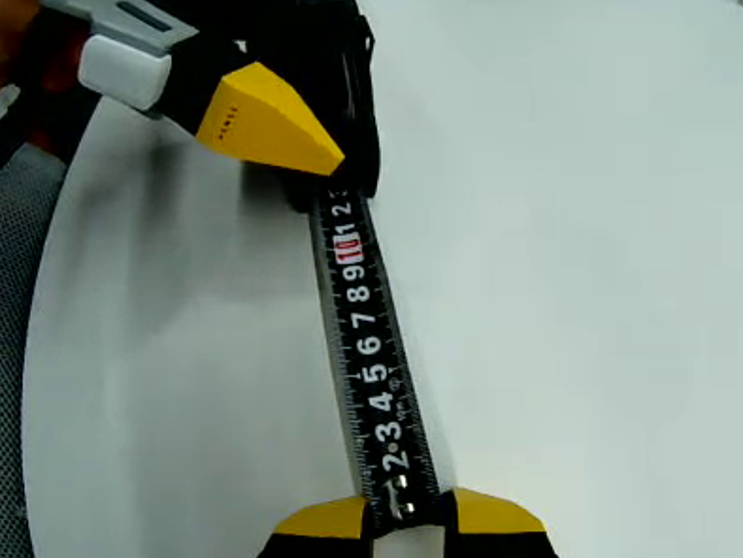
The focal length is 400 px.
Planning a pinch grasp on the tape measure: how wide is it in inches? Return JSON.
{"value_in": 0.9}
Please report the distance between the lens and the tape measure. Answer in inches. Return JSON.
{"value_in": 4.7}
